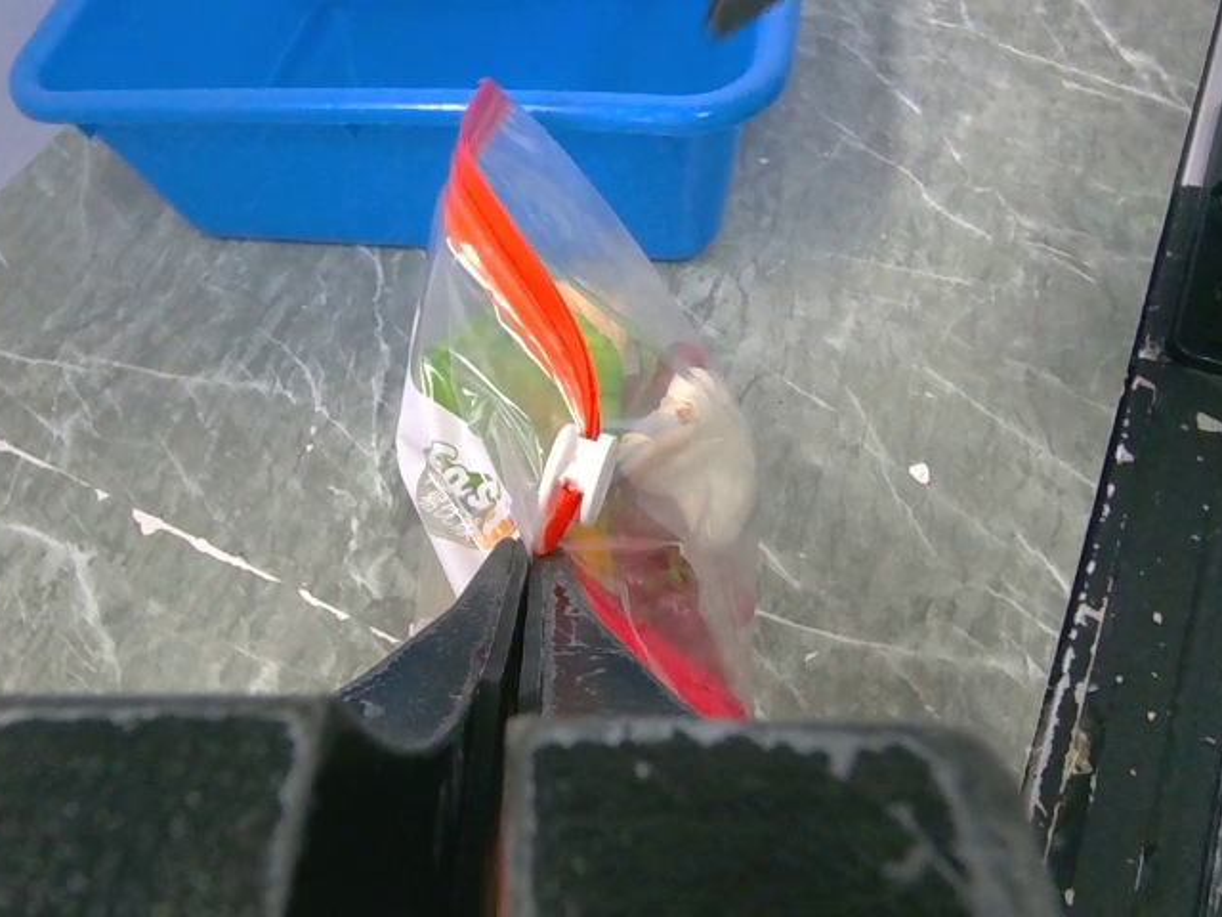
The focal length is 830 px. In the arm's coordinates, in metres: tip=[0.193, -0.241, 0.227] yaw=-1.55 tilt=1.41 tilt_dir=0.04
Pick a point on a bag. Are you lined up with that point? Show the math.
Bag: pixel (573, 440)
Spot straight below the gripper: (535, 560)
Gap right in the picture ≈ 0.010 m
Gap up in the picture ≈ 0.011 m
Picture right, in the arm's axes = (cos(yaw), sin(yaw)) = (cos(-1.55), sin(-1.55)) = (0.021, -1.000)
Picture up, in the arm's axes = (-sin(yaw), cos(yaw)) = (1.000, 0.021)
Move = gap right × picture right + gap up × picture up = 0.010 × (0.021, -1.000) + 0.011 × (1.000, 0.021) = (0.011, -0.010) m
New position = tip + move = (0.193, -0.241) + (0.011, -0.010) = (0.204, -0.251) m
Distance to move = √(0.011² + (-0.010)²) = 0.015 m
Lined up (within 0.02 m)? 0.015 < 0.02, so yes
